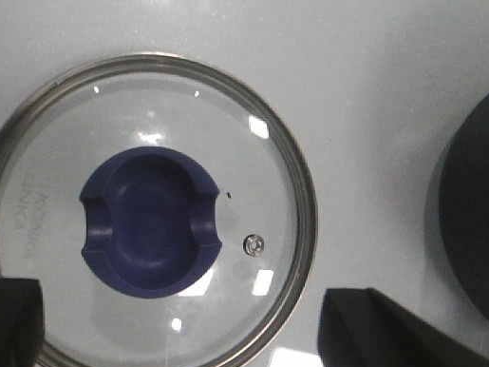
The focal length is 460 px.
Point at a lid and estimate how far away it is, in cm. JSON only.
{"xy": [143, 185], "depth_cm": 18.9}
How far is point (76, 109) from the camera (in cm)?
24.1
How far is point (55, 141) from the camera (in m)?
0.240
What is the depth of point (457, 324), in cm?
25.3
